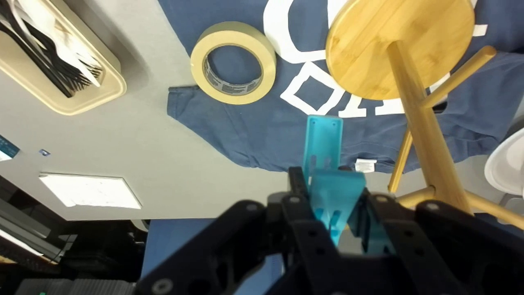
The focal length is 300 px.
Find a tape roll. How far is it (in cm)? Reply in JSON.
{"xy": [228, 33], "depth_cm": 36.1}
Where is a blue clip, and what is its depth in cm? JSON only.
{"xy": [335, 185], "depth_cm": 13.9}
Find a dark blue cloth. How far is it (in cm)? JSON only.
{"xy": [255, 131], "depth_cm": 51.7}
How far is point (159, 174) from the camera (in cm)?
67.0
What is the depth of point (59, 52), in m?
0.416
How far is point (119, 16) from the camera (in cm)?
38.9
